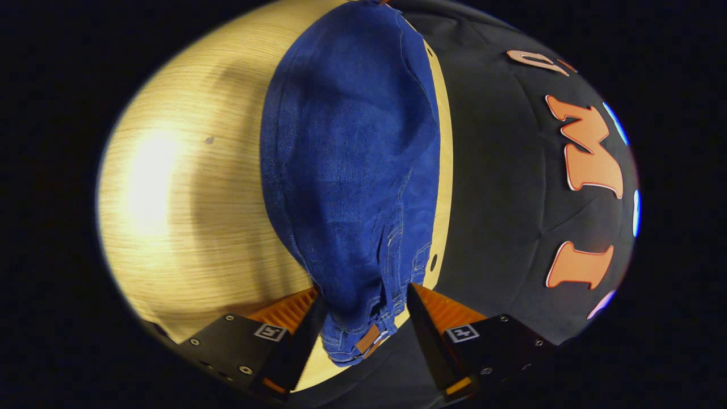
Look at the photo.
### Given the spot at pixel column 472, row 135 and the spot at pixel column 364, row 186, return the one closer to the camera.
The spot at pixel column 364, row 186

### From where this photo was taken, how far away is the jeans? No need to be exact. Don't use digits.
One hundred fourteen millimetres

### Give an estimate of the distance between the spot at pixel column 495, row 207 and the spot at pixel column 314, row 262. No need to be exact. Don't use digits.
Five hundred four millimetres

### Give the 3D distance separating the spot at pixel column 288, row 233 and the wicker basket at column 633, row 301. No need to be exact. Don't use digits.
No wicker basket in this image

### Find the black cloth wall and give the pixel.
column 511, row 199

